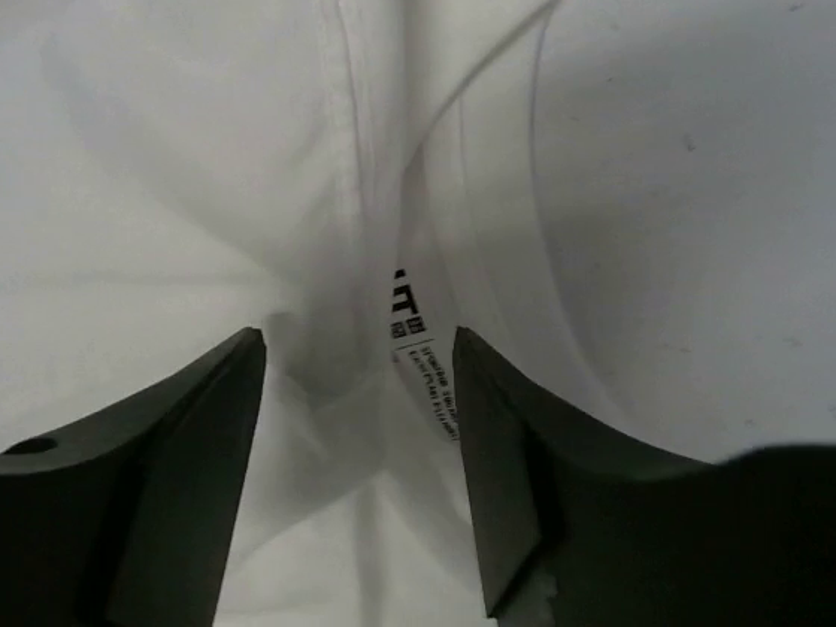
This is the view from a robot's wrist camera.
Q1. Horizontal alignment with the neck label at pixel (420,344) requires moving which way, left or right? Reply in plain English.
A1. To line up with the neck label at pixel (420,344), the gripper must shift right.

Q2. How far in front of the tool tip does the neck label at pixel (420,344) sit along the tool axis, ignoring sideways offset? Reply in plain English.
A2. The axial distance from the jaws to the neck label at pixel (420,344) is 1.6cm.

